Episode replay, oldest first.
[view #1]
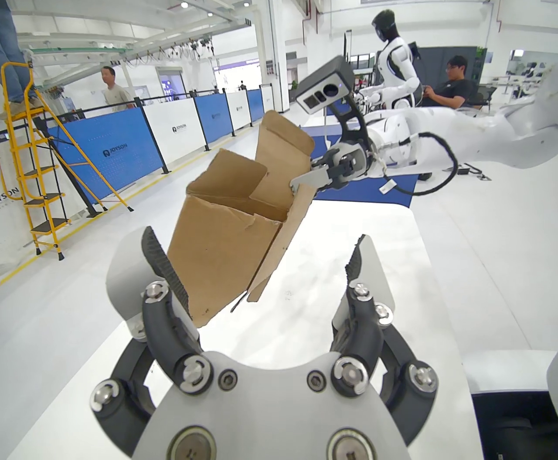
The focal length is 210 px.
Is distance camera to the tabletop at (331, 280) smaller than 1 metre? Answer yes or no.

Yes

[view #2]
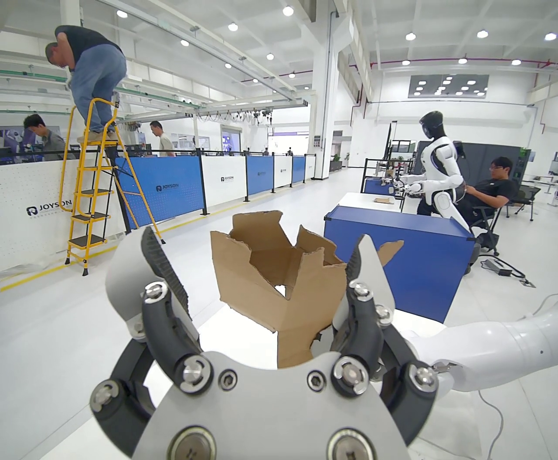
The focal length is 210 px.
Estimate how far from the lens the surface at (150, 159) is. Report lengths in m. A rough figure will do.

2.8 metres

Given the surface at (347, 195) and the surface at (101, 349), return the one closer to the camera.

The surface at (101, 349)

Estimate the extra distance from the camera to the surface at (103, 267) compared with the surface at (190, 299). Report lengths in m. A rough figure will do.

0.4 metres

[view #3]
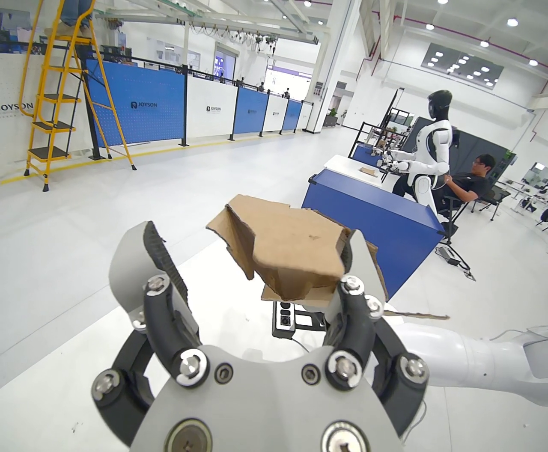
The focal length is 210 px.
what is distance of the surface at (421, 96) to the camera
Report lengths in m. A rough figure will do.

5.6 metres

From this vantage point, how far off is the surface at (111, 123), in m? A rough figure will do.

2.4 metres

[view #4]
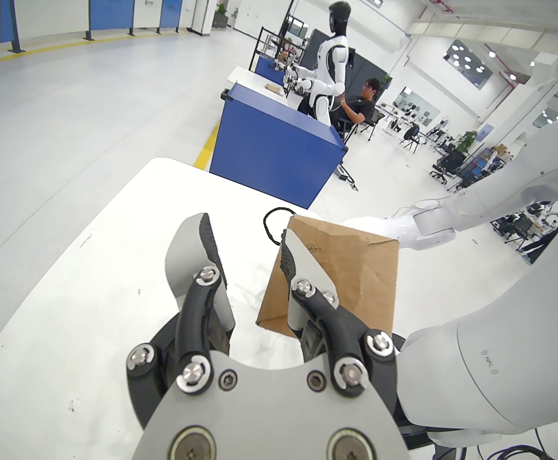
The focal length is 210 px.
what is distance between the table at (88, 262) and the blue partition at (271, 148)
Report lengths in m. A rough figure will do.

0.9 metres

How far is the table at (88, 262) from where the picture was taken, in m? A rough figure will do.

0.4 metres

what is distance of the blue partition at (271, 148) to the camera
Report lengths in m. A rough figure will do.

1.0 metres

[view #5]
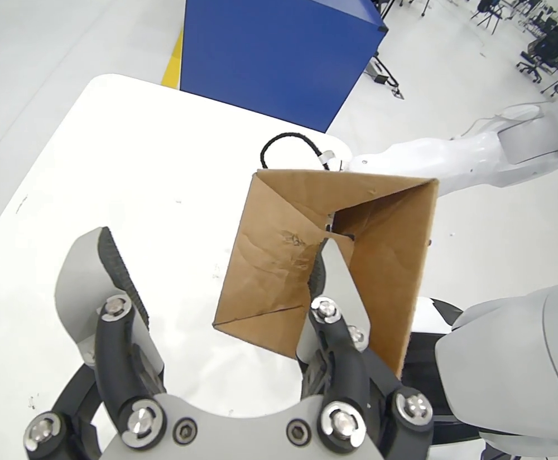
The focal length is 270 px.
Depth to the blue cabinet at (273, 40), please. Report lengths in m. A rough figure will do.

0.9 metres

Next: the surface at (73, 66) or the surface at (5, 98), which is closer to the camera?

The surface at (5, 98)

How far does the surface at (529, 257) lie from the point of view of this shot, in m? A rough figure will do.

2.1 metres

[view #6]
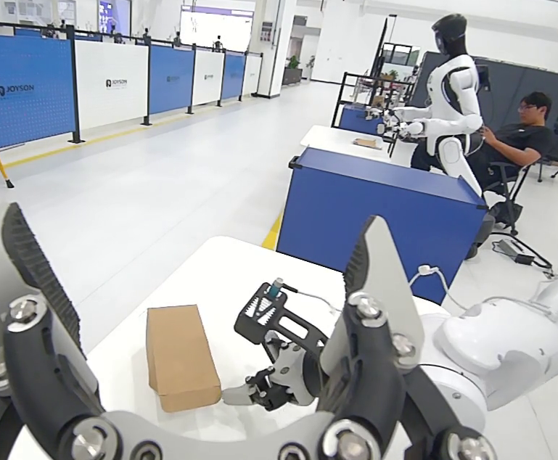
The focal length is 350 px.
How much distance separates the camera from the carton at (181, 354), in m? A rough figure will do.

0.5 metres

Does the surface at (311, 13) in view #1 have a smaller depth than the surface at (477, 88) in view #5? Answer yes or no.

No

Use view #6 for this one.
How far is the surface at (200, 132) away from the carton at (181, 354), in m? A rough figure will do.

4.7 metres

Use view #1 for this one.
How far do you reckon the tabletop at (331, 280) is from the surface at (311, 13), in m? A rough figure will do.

8.3 metres

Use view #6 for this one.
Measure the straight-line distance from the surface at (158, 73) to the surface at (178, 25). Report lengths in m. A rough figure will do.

2.5 metres

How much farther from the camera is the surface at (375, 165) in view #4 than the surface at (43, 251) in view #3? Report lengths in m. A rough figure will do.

2.9 metres

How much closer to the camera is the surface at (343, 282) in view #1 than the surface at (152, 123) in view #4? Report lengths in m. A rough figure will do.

1.6 metres

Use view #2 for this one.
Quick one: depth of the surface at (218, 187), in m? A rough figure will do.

4.1 metres

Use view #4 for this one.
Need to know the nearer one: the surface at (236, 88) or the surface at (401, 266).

The surface at (236, 88)

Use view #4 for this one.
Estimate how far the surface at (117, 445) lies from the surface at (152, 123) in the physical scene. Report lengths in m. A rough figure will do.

2.4 metres

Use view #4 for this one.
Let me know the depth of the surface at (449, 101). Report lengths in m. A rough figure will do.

5.9 metres

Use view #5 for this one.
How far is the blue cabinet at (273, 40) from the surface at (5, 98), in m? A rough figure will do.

1.4 metres

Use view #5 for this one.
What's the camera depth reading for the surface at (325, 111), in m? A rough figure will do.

1.1 metres

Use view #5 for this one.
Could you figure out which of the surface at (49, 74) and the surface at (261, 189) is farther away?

The surface at (49, 74)

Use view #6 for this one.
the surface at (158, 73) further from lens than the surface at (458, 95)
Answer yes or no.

Yes

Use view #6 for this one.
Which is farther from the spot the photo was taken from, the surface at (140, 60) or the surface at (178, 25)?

The surface at (178, 25)

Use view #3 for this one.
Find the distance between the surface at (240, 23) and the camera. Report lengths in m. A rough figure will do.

5.3 metres

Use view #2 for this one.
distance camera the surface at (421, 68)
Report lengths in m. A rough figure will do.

5.8 metres

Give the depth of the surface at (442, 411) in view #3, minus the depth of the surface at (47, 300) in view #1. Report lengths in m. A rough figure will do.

-0.5 metres

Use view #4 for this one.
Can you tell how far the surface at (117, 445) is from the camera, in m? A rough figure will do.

0.2 metres

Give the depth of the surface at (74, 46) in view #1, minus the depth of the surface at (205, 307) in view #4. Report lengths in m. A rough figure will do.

4.3 metres

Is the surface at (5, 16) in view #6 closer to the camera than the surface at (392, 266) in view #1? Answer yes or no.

No

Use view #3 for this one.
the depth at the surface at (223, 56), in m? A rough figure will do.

5.6 metres

